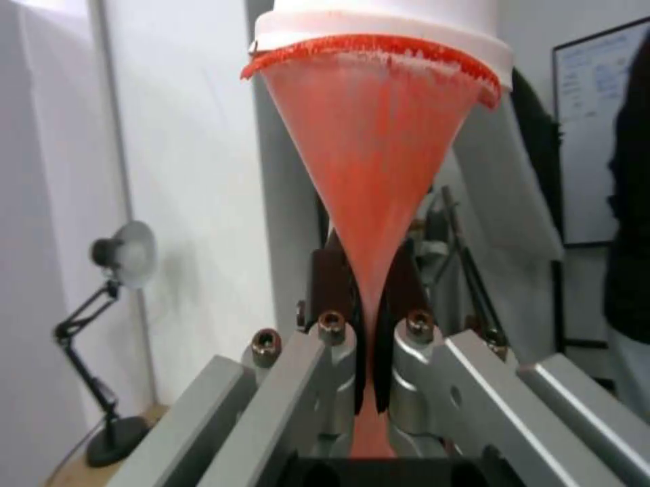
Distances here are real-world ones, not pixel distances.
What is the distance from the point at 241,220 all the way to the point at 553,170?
135.8 cm

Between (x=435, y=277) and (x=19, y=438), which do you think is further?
(x=435, y=277)

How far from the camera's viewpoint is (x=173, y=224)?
0.897 m

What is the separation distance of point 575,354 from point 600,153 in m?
1.017

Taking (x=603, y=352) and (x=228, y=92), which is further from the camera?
(x=603, y=352)

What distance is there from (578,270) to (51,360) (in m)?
2.894

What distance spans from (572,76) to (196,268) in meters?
2.302

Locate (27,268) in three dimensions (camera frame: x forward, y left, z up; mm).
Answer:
(1051, 979, -48)

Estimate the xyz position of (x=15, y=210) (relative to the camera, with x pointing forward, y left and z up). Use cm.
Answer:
(101.7, 98.5, 9.4)

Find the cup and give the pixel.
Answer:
(370, 176)

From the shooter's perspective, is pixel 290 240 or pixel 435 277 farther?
pixel 435 277

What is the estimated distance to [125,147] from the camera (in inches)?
37.79

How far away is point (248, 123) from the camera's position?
720mm

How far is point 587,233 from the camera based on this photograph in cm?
203.5

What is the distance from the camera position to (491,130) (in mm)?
1347

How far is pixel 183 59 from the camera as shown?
31.34 inches

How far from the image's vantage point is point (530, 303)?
2.493m

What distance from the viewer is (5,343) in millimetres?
1018
